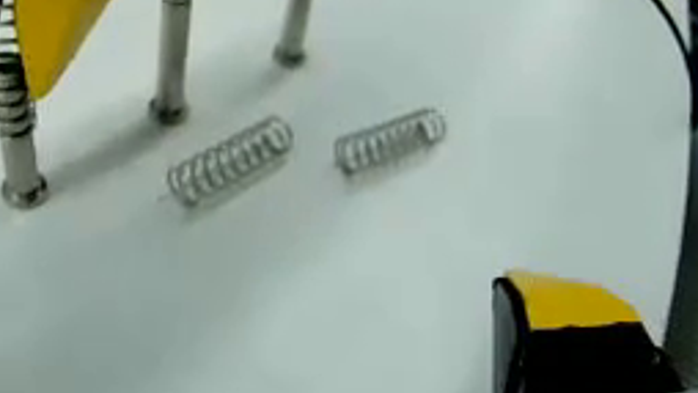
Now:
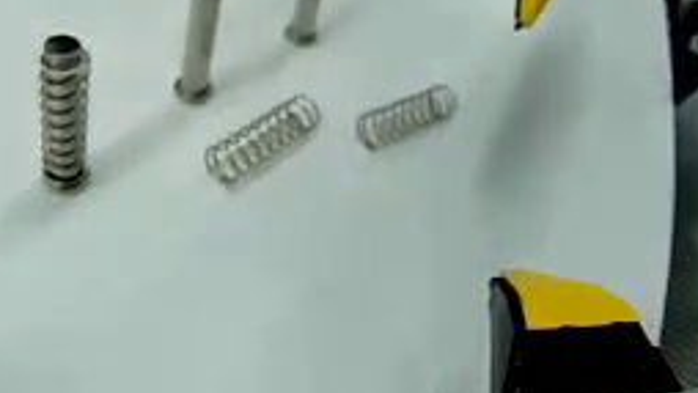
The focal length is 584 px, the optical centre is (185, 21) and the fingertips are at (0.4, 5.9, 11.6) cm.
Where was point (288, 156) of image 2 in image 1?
[258, 179]
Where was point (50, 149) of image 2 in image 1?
[11, 168]
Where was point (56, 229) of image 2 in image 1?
[22, 244]
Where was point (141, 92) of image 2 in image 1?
[117, 111]
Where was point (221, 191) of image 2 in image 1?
[183, 213]
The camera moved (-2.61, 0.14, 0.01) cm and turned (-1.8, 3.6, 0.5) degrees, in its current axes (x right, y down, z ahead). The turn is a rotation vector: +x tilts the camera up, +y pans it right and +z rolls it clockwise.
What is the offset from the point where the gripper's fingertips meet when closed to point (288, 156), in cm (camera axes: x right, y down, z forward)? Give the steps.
In image 1: (258, 179)
Lens distortion: small
With the camera's turn undone = (258, 179) rotated by (1.8, -3.6, -0.5) degrees = (222, 158)
Parallax in x = 222 − 288 = -66 px
Pixels from centre = 222 − 185 = 37 px
Depth = (focal length × move right − pixels from centre × move ahead) / parallax = (584 × (-2.61) − 37 × 0.01) / (-66) = (-1524.24 − 0.37) / (-66) = -1524.61 / (-66) = 23.1 cm
Right of the camera ≈ 4.2 cm
Down from the camera ≈ 5.5 cm
From the fingertips = (right, down, depth) − fingertips = (4.2, 5.5, 23.1) − (0.4, 5.9, 11.6) = (3.8, -0.4, 11.5) cm
Between the fingers? no
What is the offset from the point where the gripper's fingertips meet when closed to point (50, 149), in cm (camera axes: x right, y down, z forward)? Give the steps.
In image 1: (11, 168)
Lens distortion: small
With the camera's turn undone = (11, 168) rotated by (1.8, -3.6, -0.5) degrees = (-27, 153)
Parallax in x = -27 − 50 = -77 px
Pixels from centre = -27 − 185 = -212 px
Depth = (focal length × move right − pixels from centre × move ahead) / parallax = (584 × (-2.61) − (-212) × 0.01) / (-77) = (-1524.24 − (-2.12)) / (-77) = -1522.12 / (-77) = 19.8 cm
Right of the camera ≈ -4.7 cm
Down from the camera ≈ 4.5 cm
From the fingertips = (right, down, depth) − fingertips = (-4.7, 4.5, 19.8) − (0.4, 5.9, 11.6) = (-5.1, -1.4, 8.2) cm
Between the fingers? no
